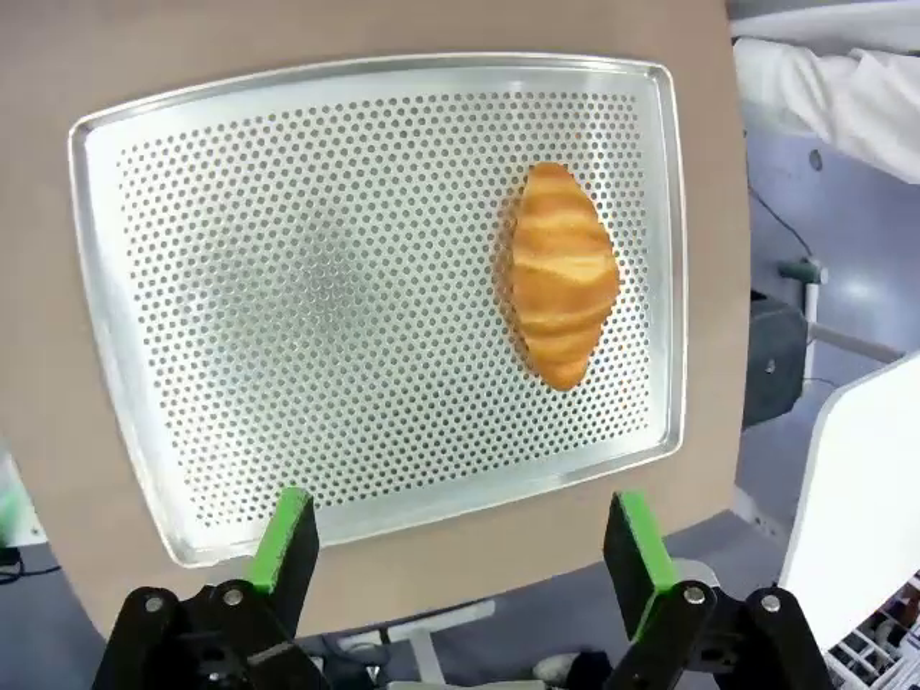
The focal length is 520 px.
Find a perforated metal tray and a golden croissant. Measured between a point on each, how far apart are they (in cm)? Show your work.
Perforated metal tray: pixel (292, 230), depth ≈ 29.4 cm
Golden croissant: pixel (564, 262), depth ≈ 29.4 cm
Gap across the image ≈ 16.1 cm
Depth gap = 29.4 - 29.4 = 0.0 cm
Straight-line distance = √(gap across the image² + depth gap²) = √(16.1² + 0.0²) = 16.1 cm
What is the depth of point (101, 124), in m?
0.24
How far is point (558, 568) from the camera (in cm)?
41.5
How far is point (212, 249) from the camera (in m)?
0.28
